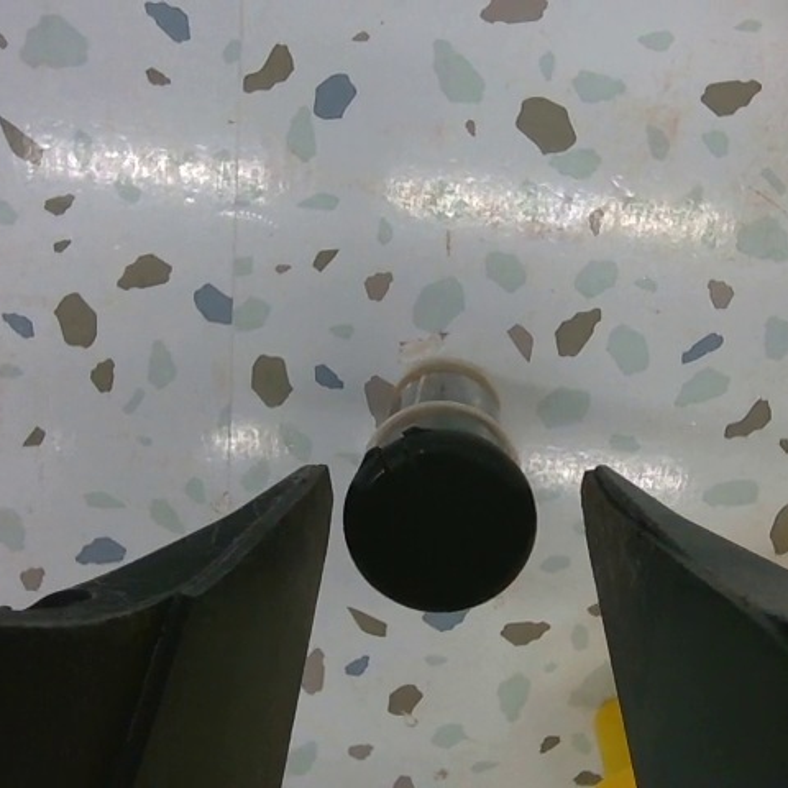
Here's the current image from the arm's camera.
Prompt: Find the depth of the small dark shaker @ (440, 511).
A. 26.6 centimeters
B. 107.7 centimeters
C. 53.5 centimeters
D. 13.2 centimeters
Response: D. 13.2 centimeters

